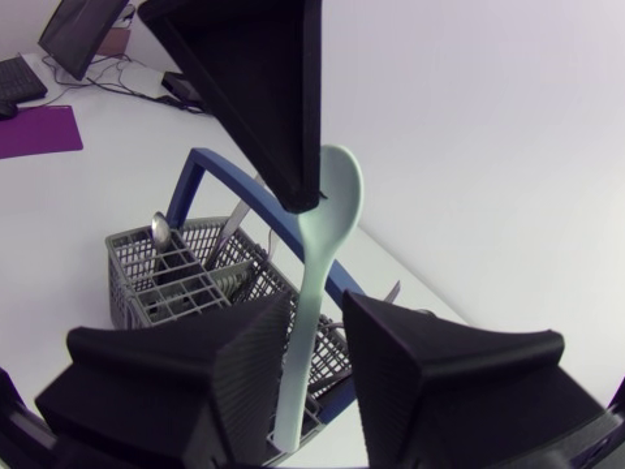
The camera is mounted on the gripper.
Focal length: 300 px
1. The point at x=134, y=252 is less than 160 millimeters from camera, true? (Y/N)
N
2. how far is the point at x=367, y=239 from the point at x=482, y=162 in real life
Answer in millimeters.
about 342 millimeters
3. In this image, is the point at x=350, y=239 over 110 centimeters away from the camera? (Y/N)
N
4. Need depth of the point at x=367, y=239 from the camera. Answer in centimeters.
about 74.2 centimeters
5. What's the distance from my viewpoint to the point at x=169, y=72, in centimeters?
about 92.4 centimeters
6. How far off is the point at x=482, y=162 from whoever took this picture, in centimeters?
about 57.9 centimeters
